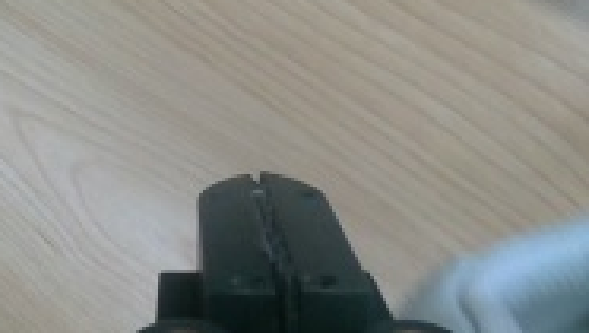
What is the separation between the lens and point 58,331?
18.1 cm

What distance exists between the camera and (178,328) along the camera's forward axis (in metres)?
0.074

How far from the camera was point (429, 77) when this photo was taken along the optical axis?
243 millimetres

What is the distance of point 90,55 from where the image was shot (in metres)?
0.228

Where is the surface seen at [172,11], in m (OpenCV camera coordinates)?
(-0.044, -0.055, 0.242)

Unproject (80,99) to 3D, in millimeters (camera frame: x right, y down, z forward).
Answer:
(-70, -22, 219)

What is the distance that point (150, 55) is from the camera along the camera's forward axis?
0.758 ft

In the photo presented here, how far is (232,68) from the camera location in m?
0.233

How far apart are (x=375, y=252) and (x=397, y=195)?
21 mm

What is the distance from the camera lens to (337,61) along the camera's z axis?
9.49 inches

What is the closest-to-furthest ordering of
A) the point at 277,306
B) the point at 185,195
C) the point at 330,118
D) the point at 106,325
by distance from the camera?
the point at 277,306
the point at 106,325
the point at 185,195
the point at 330,118

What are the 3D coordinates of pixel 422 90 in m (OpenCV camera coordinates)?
(0.042, -0.025, 0.240)

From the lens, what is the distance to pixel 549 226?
0.222 meters

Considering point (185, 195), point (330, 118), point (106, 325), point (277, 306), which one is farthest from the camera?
point (330, 118)

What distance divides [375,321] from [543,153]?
169 mm

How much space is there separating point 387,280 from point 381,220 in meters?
0.019

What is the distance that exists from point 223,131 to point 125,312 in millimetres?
67

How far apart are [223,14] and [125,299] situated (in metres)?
0.109

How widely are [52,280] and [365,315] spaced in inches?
5.19

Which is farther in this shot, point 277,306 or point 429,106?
point 429,106

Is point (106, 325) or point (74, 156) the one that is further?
point (74, 156)

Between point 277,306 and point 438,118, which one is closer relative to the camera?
point 277,306

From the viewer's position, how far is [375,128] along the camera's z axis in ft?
0.753
